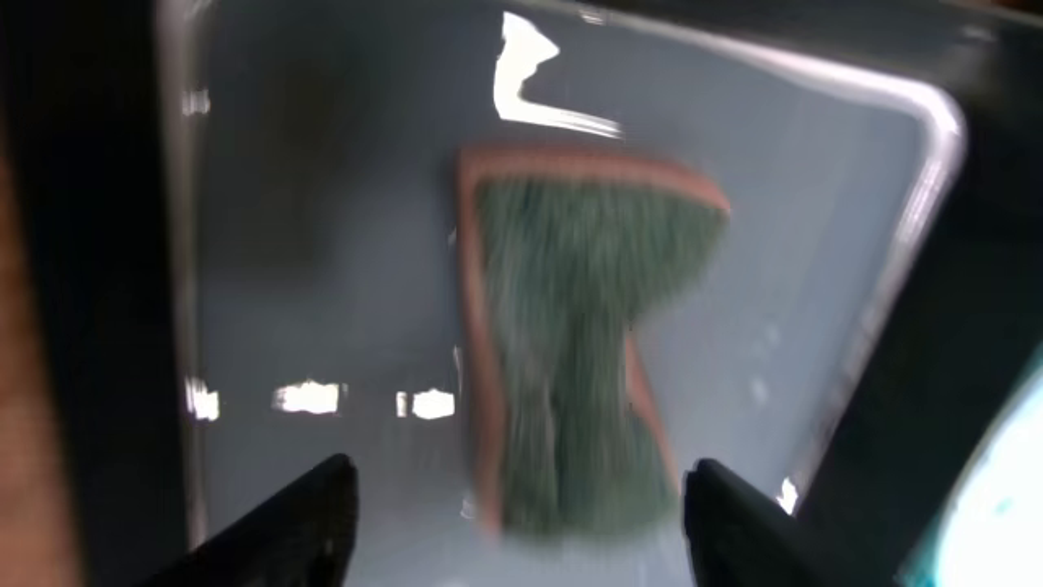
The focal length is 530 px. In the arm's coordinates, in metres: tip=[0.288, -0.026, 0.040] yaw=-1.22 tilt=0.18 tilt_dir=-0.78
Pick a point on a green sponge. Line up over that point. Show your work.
Green sponge: pixel (579, 359)
Going straight down, the gripper lands at: (494, 378)
Offset right in the image ≈ 0.021 m
Offset up in the image ≈ 0.004 m
Image right, in the arm's axes = (cos(yaw), sin(yaw)) = (cos(-1.22), sin(-1.22)) = (0.344, -0.939)
Image up, in the arm's axes = (-sin(yaw), cos(yaw)) = (0.939, 0.344)
Move = offset right × image right + offset up × image up = 0.021 × (0.344, -0.939) + 0.004 × (0.939, 0.344) = (0.011, -0.018) m
New position = tip + move = (0.288, -0.026) + (0.011, -0.018) = (0.299, -0.044) m
Distance to move = √(0.011² + (-0.018)²) = 0.021 m
Lined up before moving (within 0.02 m)? 0.021 ≥ 0.02, so no
